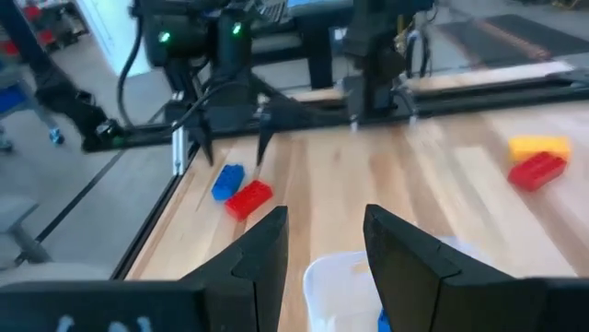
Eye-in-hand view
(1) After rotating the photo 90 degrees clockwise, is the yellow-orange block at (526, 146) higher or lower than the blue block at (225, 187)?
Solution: lower
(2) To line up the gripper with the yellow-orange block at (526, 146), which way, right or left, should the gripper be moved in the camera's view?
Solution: right
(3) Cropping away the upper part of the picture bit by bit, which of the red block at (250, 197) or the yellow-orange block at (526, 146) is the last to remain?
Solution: the red block
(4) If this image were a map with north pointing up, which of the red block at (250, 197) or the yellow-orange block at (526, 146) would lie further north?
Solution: the yellow-orange block
